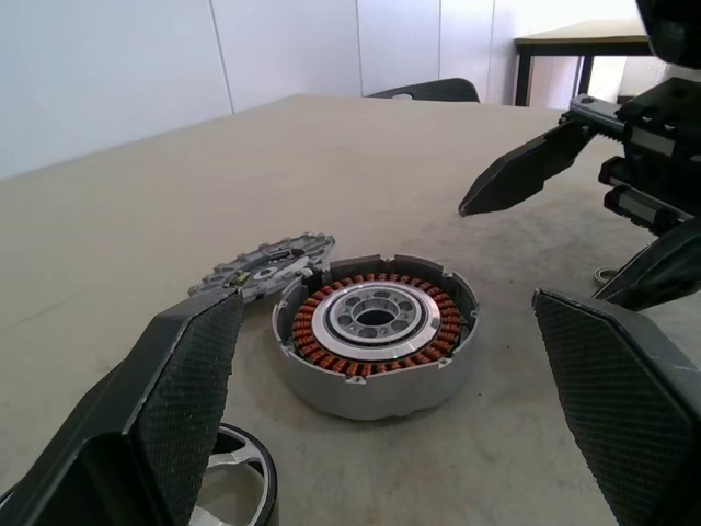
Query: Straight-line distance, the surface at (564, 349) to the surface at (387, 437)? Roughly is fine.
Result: Approximately 0.11 m
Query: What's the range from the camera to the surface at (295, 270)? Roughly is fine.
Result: Approximately 0.26 m
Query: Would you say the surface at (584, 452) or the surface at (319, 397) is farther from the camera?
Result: The surface at (319, 397)
